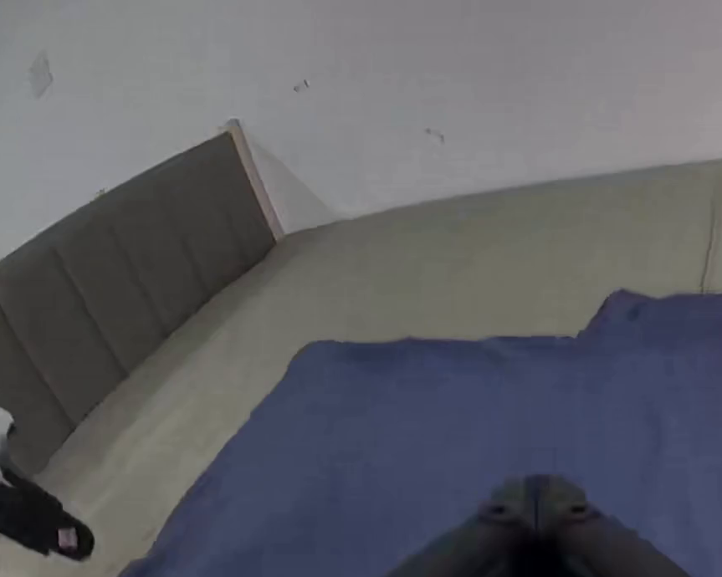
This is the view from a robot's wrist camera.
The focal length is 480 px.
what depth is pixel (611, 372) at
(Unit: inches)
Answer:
around 16.7 in
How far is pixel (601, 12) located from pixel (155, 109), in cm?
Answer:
around 141.5 cm
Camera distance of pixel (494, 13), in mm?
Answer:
around 898 mm
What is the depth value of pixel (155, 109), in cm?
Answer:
around 152.8 cm
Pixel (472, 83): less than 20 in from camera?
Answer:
no
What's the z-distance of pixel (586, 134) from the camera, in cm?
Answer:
around 93.1 cm
